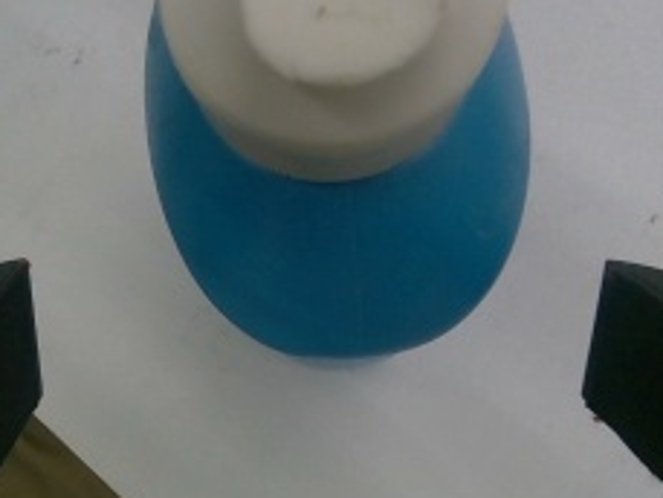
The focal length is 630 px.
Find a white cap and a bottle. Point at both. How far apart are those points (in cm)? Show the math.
White cap: pixel (334, 1), depth ~ 4.7 cm
Bottle: pixel (340, 108), depth ~ 5.2 cm
Gap in the image plane ~ 0.7 cm
Depth gap = 5.2 - 4.7 = 0.5 cm
Straight-line distance = sqrt(gap in the image plane**2 + depth gap**2) = sqrt(0.7**2 + 0.5**2) = 0.9 cm
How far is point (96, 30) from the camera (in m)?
0.272
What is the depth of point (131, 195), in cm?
25.7
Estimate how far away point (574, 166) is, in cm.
23.6
